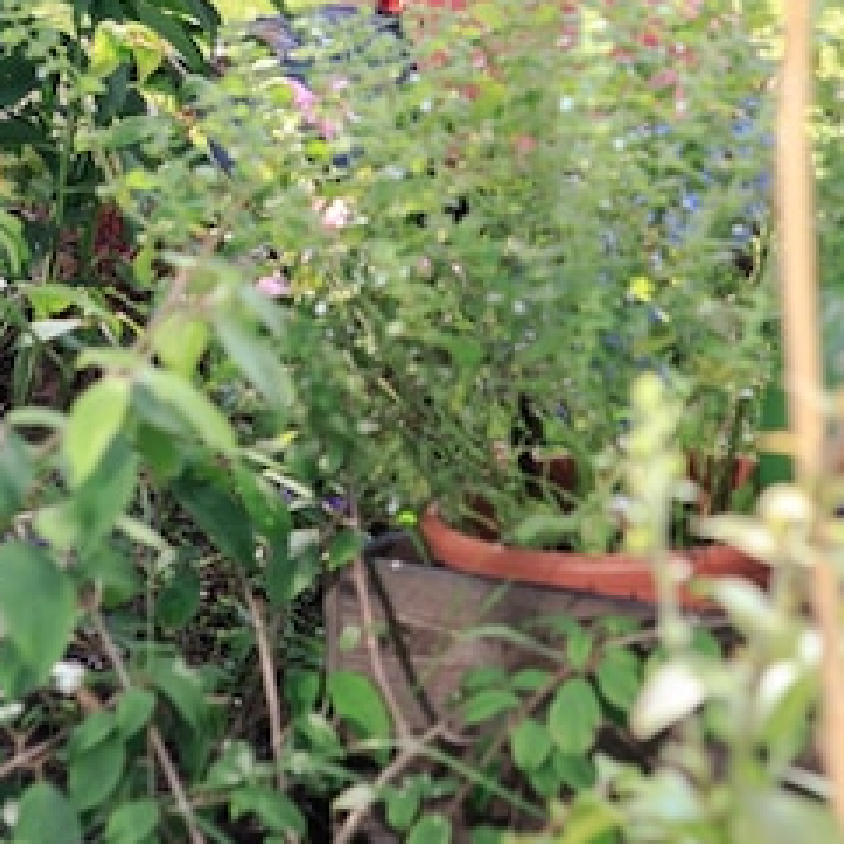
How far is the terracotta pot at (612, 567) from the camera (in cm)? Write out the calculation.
Edge pixels: (425, 545), (764, 580)
Actual span ≈ 23.3 cm
Apparent span = sqrt((764 - 425)^2 + (580 - 545)^2) = 341 px
Focal length ≈ 2810 px
Depth = focal length * actual span / apparent span = 2810 * 23.3 / 341 = 192.0 cm
